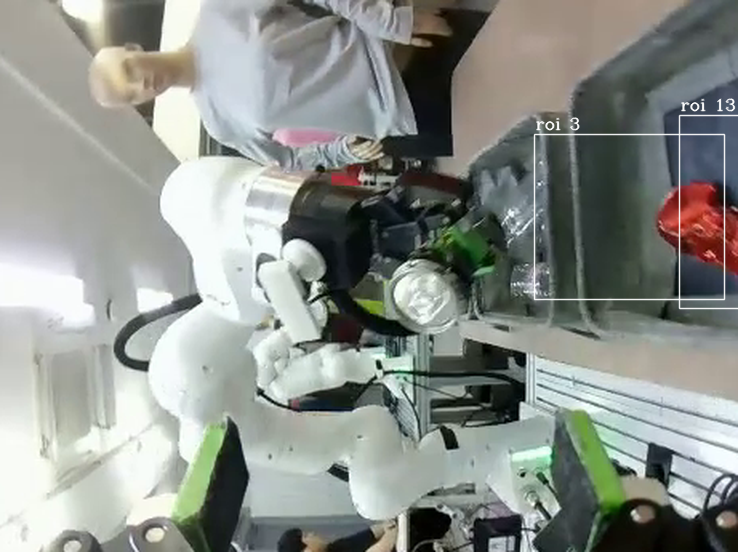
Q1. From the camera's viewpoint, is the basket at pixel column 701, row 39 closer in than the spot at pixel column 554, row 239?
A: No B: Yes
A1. B

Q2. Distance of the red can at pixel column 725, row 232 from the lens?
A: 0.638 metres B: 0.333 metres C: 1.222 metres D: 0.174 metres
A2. B

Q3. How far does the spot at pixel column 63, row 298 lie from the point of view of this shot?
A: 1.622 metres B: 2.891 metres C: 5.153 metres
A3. B

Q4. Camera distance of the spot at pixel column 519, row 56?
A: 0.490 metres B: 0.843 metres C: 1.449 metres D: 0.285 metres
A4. B

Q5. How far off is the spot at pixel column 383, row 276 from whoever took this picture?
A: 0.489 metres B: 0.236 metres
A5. A

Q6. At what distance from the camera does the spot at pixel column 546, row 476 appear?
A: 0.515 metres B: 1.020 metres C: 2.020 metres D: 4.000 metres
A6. B

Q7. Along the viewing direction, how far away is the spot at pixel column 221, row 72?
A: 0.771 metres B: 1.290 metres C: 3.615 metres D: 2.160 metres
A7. B

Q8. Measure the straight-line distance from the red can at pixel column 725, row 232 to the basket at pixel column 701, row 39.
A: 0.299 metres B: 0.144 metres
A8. B

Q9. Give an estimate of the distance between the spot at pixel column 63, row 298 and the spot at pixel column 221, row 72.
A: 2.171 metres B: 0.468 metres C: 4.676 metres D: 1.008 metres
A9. A

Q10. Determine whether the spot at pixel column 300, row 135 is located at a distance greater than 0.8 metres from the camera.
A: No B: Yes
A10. B

